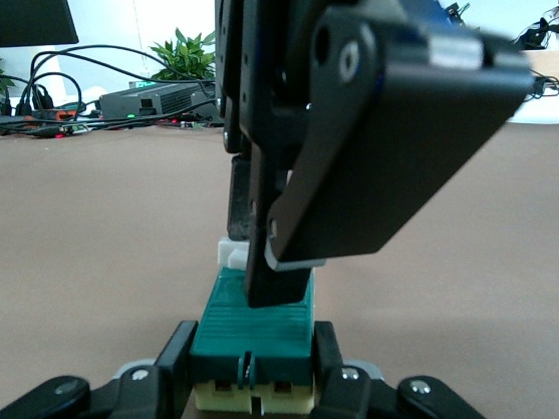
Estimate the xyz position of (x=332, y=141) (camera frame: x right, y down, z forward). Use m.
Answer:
(0.010, -0.013, 0.075)

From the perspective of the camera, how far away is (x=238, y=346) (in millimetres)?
134

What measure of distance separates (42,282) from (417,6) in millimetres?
250

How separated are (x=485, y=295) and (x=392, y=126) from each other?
17.0 cm

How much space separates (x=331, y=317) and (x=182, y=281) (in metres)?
0.092

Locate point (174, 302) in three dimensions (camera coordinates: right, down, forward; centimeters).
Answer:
(-5.7, 5.0, 21.0)

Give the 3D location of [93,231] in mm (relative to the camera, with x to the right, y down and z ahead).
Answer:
(-142, 17, 300)

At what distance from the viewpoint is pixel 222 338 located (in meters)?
0.138

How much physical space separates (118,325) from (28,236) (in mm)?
156

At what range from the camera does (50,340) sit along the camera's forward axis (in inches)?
7.33

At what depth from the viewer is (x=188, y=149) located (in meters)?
0.521

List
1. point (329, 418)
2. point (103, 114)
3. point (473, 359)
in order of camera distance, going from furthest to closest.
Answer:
point (103, 114)
point (473, 359)
point (329, 418)

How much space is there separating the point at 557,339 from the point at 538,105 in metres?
0.783

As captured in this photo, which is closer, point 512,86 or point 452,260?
point 512,86

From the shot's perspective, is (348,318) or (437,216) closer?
(348,318)

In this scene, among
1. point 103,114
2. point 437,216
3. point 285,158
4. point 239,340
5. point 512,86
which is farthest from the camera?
point 103,114

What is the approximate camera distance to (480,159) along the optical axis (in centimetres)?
42.7

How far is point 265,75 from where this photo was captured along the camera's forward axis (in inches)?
4.11

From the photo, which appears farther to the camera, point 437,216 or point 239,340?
point 437,216

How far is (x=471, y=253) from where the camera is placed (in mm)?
242

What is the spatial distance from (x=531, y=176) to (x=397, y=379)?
0.999ft

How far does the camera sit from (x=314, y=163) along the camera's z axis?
0.275ft

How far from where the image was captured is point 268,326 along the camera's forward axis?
0.142 meters
